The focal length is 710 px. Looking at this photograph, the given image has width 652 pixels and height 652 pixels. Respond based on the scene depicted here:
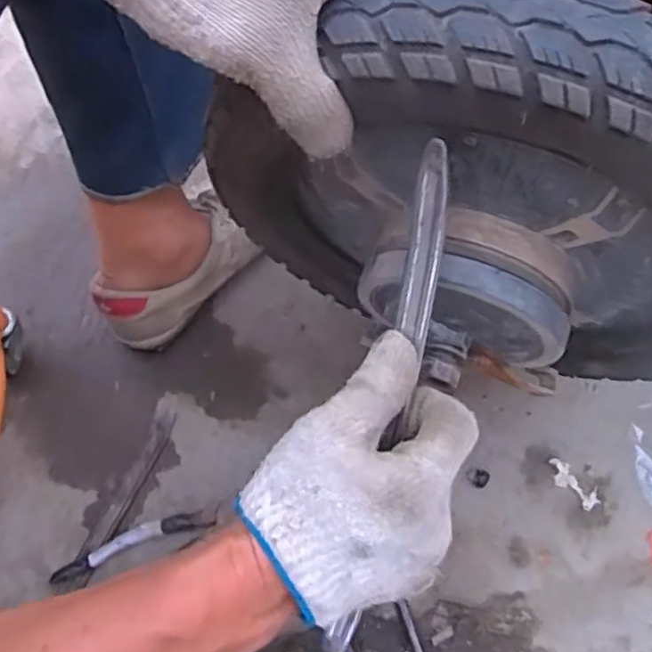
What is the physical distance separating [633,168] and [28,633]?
1.010ft

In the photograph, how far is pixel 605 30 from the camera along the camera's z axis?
0.851ft

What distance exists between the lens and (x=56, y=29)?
465mm

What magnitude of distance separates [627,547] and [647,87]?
1.442ft

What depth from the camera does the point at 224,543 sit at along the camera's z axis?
0.327m

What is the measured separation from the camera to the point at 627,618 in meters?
0.562

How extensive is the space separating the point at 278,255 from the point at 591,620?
1.244 feet

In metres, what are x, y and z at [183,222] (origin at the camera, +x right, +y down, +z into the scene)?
(-0.118, -0.086, 0.590)

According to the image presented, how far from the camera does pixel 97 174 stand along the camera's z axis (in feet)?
1.767

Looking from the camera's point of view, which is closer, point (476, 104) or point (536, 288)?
point (476, 104)

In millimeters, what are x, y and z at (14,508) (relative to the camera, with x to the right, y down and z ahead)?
(-264, 154, 609)

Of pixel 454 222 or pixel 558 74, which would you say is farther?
pixel 454 222

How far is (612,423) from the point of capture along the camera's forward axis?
60.9 cm

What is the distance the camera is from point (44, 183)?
73.8 centimetres

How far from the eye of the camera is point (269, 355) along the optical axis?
0.658 m

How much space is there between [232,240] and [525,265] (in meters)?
0.315

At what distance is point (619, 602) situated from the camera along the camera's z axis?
568 mm

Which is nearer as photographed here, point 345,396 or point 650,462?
point 345,396

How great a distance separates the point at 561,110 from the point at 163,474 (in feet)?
1.547

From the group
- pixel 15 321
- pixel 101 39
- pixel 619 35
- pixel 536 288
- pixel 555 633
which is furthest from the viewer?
pixel 15 321

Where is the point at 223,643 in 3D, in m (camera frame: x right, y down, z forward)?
(-0.045, 0.139, 0.314)

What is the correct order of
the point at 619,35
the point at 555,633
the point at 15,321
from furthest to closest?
the point at 15,321 > the point at 555,633 > the point at 619,35
